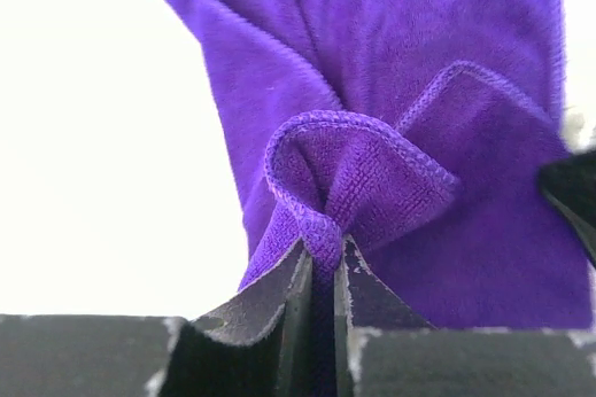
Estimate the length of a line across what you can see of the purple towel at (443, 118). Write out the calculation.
Actual size ≈ 17.2 cm
Edge pixels: (237, 185), (560, 81)
Size in the image = √((560 - 237)² + (185 - 81)²) = 339 px
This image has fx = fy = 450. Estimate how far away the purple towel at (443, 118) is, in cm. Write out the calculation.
Depth = focal length × actual size / size in the image = 450 × 17.2 / 339 = 22.8 cm
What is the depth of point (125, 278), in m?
0.244
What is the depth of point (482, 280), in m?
0.211
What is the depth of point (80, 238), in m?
0.242
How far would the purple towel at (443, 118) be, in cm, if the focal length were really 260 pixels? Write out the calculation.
Depth = focal length × actual size / size in the image = 260 × 17.2 / 339 = 13.2 cm
